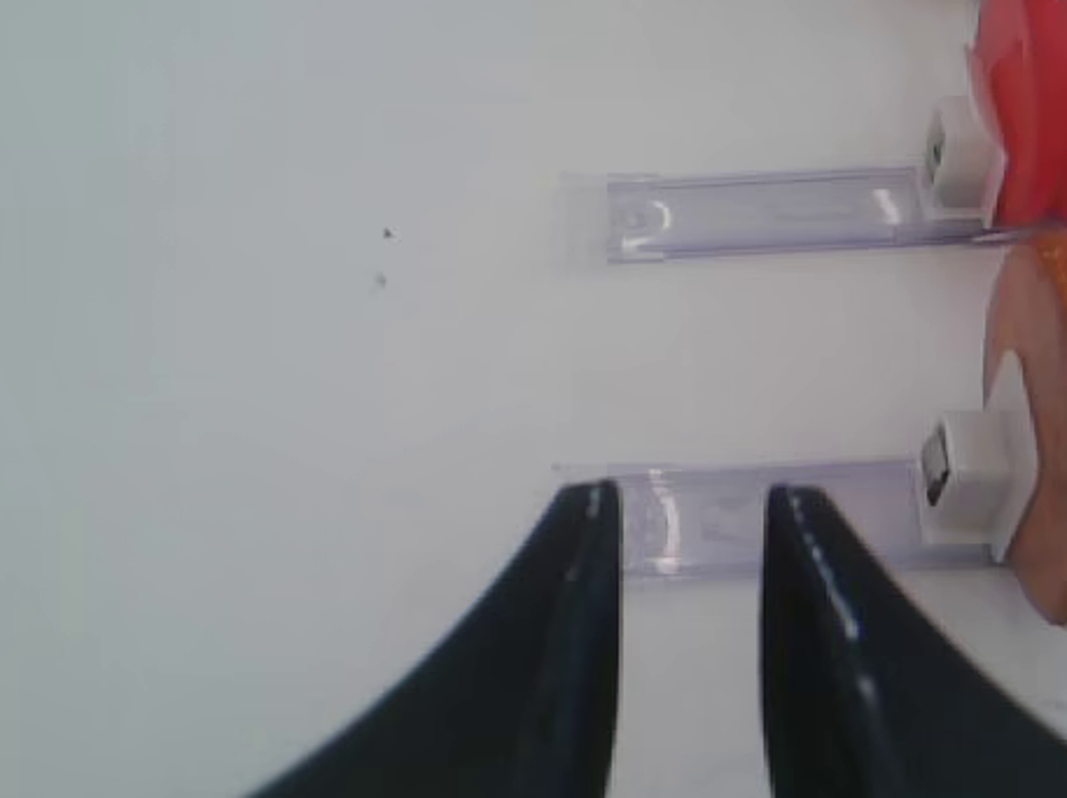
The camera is 12.4 in above the work surface.
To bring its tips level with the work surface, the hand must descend 7.8 in.
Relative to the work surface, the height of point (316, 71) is 0.0 in.
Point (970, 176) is 1.1 in above the work surface.
